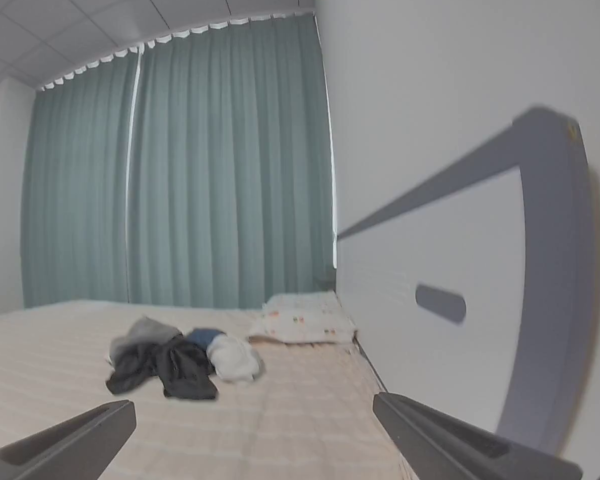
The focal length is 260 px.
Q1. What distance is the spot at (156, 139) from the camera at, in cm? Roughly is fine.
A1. 195 cm

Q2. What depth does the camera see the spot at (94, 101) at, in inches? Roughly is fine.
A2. 78 in

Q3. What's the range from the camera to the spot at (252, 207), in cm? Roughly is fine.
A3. 194 cm

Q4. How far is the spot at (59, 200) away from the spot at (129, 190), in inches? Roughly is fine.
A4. 37 in

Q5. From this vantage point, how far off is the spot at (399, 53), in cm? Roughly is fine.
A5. 48 cm

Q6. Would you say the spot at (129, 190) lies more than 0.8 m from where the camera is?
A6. yes

